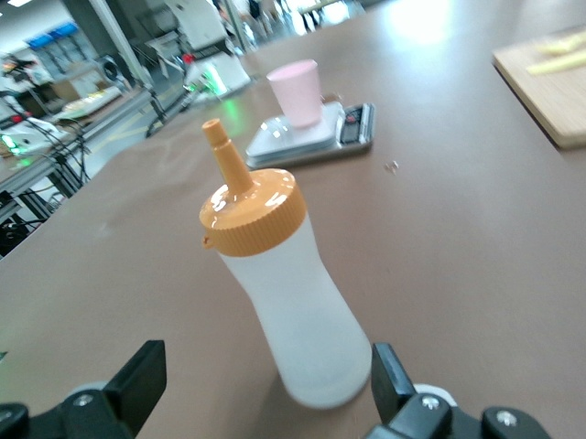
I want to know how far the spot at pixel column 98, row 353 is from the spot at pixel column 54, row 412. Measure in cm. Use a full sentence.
The distance of the spot at pixel column 98, row 353 from the spot at pixel column 54, row 412 is about 30.0 cm.
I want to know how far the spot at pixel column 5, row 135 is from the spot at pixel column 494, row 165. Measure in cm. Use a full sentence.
The distance of the spot at pixel column 5, row 135 from the spot at pixel column 494, row 165 is about 179.8 cm.
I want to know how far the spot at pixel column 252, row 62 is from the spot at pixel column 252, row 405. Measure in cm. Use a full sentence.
The distance of the spot at pixel column 252, row 62 from the spot at pixel column 252, row 405 is about 136.6 cm.
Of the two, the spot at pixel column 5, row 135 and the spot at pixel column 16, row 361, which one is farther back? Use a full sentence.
Measured from the camera, the farther of the spot at pixel column 5, row 135 and the spot at pixel column 16, row 361 is the spot at pixel column 5, row 135.
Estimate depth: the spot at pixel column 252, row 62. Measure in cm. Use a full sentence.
From the lens, the spot at pixel column 252, row 62 is about 138.7 cm away.
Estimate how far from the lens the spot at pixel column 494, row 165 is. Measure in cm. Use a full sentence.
The photo places the spot at pixel column 494, row 165 at a depth of 39.2 cm.
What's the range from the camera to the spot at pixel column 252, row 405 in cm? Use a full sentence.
Looking through the camera, the spot at pixel column 252, row 405 is about 25.8 cm away.
